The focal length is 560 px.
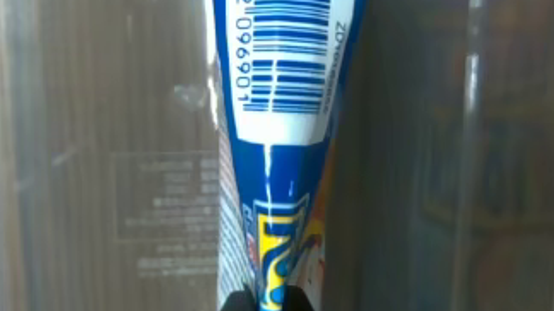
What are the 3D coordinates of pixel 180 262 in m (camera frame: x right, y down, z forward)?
(-0.032, 0.035, 0.186)

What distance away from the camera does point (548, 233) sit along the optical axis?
206 millimetres

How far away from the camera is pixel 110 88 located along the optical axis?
0.561ft

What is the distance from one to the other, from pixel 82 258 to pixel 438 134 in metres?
0.13

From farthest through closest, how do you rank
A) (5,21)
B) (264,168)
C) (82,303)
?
(82,303) → (5,21) → (264,168)

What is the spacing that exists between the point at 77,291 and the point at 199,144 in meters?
0.06

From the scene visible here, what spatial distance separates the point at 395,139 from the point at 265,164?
12.0 cm

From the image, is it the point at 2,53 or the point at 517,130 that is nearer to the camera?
the point at 2,53

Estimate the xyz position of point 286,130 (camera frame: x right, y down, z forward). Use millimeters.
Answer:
(1, -3, 76)

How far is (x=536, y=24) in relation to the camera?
189 mm

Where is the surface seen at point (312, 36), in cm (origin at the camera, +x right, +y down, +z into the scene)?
(0.5, -1.6, 7.5)

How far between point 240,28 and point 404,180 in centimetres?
12.9

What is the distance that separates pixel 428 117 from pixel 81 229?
121 millimetres

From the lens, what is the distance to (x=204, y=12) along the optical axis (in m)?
0.17

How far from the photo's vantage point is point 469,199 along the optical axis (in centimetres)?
19.8

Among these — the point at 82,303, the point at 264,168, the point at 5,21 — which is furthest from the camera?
the point at 82,303

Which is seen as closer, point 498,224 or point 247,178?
point 247,178

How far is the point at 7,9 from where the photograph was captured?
0.16 m

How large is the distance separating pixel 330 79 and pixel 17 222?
0.14m

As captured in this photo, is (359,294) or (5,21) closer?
(5,21)

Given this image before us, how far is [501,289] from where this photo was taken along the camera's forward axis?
0.21 m

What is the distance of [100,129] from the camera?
0.17 metres

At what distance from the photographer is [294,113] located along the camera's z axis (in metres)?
0.08
